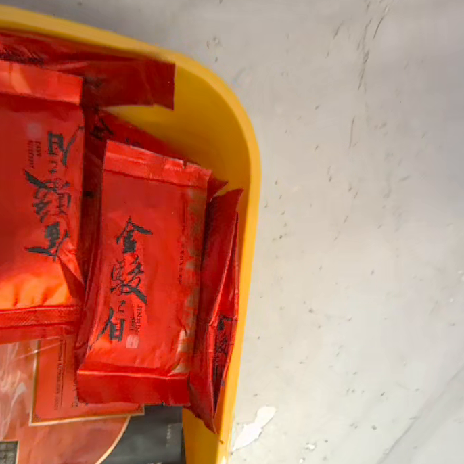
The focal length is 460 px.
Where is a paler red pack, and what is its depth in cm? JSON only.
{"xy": [11, 132], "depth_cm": 17.8}
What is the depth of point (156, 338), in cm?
20.3
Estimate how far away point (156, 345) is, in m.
0.204
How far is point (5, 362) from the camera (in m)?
0.184
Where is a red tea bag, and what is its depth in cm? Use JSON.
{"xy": [143, 293], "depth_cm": 19.9}
